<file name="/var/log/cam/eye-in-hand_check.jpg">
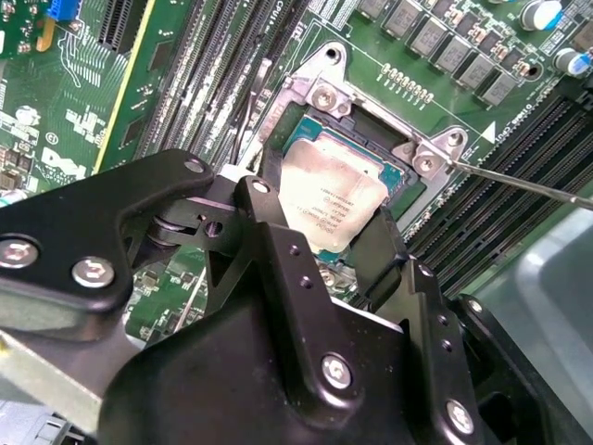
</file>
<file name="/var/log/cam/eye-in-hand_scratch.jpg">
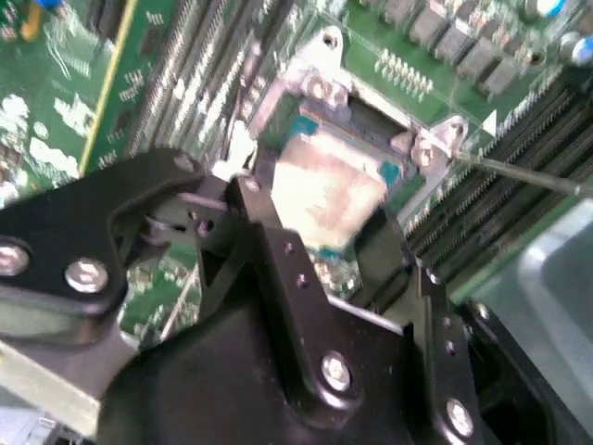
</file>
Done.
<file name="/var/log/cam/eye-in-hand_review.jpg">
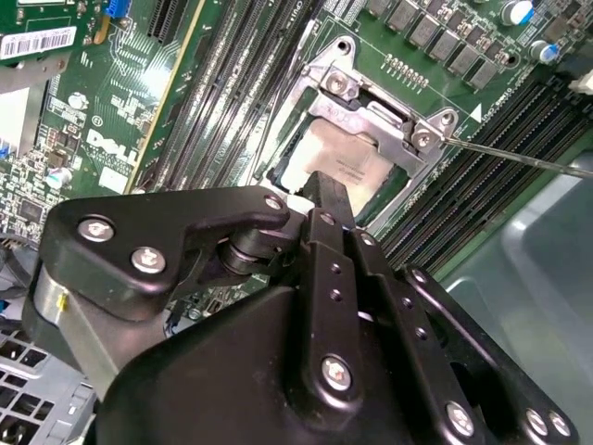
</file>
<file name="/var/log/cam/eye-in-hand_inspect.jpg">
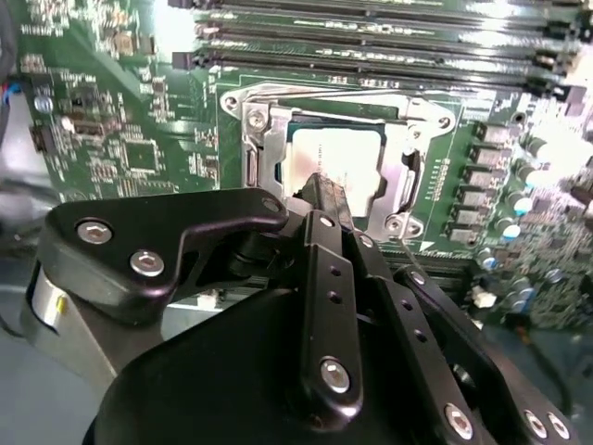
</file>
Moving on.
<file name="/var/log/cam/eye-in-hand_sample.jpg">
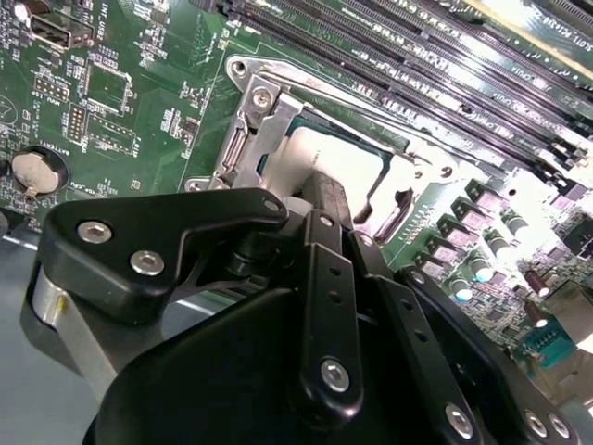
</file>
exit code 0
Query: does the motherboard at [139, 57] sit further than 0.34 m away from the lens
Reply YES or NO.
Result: NO
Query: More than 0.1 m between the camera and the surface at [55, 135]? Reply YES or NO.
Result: YES
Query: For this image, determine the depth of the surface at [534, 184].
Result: 0.158 m
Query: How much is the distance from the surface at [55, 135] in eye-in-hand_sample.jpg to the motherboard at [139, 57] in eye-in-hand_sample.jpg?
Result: 0.055 m
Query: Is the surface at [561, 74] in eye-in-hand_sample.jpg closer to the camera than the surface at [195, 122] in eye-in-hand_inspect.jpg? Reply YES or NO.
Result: YES
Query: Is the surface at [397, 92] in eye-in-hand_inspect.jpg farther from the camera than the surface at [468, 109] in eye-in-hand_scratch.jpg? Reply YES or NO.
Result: YES
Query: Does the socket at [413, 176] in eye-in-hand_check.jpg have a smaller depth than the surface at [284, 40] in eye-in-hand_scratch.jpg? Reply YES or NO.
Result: NO
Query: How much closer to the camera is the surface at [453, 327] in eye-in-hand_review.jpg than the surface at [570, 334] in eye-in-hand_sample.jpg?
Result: 0.066 m
